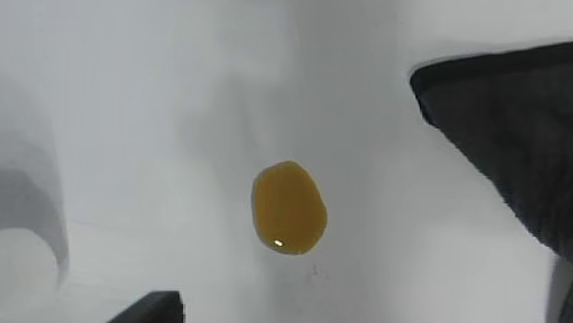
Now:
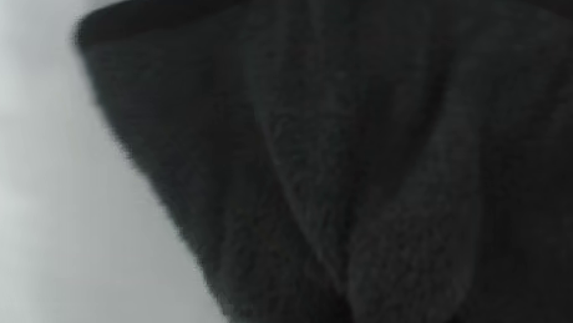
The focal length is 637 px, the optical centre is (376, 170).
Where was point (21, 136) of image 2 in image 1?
[98, 231]
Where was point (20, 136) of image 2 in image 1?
[98, 231]
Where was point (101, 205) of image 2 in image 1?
[135, 254]
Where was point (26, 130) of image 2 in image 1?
[100, 227]
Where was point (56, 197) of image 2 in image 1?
[116, 256]
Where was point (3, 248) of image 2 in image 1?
[97, 287]
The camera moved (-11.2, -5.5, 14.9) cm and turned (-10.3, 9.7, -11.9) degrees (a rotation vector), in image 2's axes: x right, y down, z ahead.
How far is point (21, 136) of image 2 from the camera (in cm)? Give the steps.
Match in image 1: (98, 231)
Lens distortion: small
Corrected for the turn = (98, 231) rotated by (10.3, -9.7, 11.9) degrees = (-39, 40)
Disparity in y = 40 − 136 = -96 px
Pixels from centre = 40 − 170 = -130 px
Depth = (focal length × move down − pixels from centre × move ahead) ÷ disparity = (637 × (-5.5) − (-130) × 14.9) ÷ (-96) = (-3503.5 − (-1937)) ÷ (-96) = -1566.5 ÷ (-96) = 16.3 cm
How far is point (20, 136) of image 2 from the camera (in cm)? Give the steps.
Match in image 1: (98, 231)
Lens distortion: small
Corrected for the turn = (98, 231) rotated by (10.3, -9.7, 11.9) degrees = (-39, 40)
Disparity in y = 40 − 136 = -96 px
Pixels from centre = 40 − 170 = -130 px
Depth = (focal length × move down − pixels from centre × move ahead) ÷ disparity = (637 × (-5.5) − (-130) × 14.9) ÷ (-96) = (-3503.5 − (-1937)) ÷ (-96) = -1566.5 ÷ (-96) = 16.3 cm
